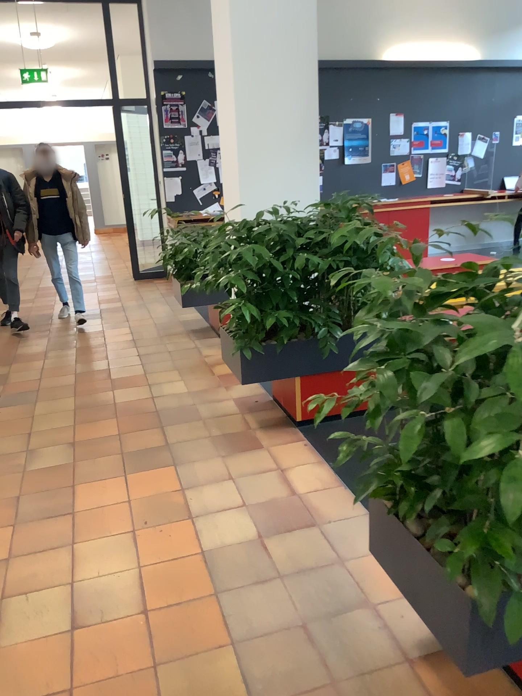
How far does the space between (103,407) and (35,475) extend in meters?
0.86

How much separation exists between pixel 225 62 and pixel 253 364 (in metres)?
1.96

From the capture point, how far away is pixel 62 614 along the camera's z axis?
203 centimetres

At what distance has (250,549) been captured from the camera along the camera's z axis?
2.33 metres

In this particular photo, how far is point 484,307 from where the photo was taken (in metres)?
1.37

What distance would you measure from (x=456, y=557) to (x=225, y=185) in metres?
3.19

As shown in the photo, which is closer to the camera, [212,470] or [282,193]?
[212,470]

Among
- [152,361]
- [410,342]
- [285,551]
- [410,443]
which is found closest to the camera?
[410,443]

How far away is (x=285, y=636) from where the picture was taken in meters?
1.88

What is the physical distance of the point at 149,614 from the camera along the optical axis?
2008 millimetres

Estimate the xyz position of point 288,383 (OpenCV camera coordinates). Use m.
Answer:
(0.17, 0.25, 3.39)

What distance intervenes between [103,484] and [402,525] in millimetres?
1742

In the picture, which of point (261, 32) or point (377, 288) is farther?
point (261, 32)

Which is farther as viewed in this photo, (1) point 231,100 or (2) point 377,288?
(1) point 231,100

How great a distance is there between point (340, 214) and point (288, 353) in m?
0.84

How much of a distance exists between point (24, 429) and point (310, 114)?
9.08 ft

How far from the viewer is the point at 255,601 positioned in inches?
80.5

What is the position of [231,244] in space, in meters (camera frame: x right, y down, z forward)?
(-0.16, -0.53, 3.18)

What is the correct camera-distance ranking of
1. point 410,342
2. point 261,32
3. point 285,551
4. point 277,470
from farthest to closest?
point 261,32, point 277,470, point 285,551, point 410,342

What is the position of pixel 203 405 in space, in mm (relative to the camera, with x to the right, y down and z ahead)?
(-362, 419, 3744)

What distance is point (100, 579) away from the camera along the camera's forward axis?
2193 millimetres

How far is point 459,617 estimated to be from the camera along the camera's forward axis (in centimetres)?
135

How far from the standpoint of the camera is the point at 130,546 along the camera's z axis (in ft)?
7.81
